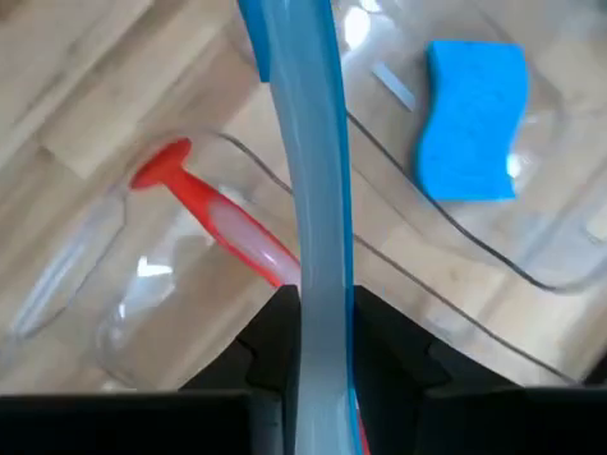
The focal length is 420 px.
[INFO] the blue sponge long side: 10.4 cm
